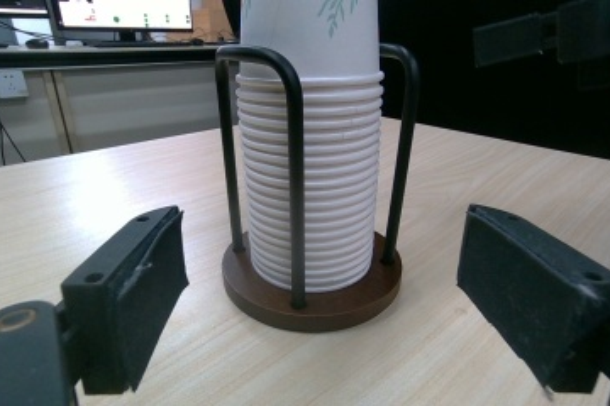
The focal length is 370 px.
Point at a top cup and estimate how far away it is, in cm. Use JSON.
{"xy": [322, 31], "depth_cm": 14.6}
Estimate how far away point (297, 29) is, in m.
0.146
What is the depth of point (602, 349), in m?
0.063
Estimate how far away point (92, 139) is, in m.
1.449
